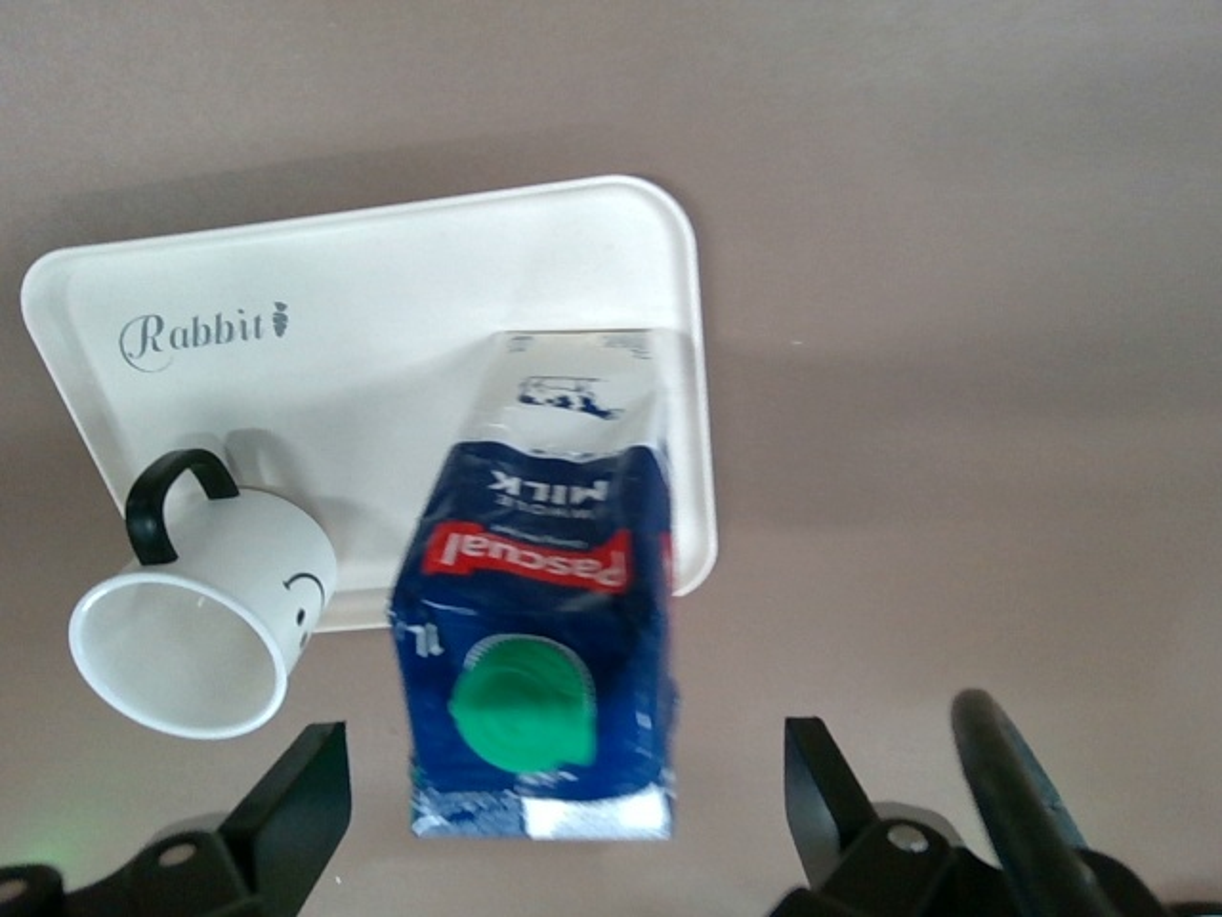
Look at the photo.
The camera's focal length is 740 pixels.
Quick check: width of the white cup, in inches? I'd say 3.2 in.
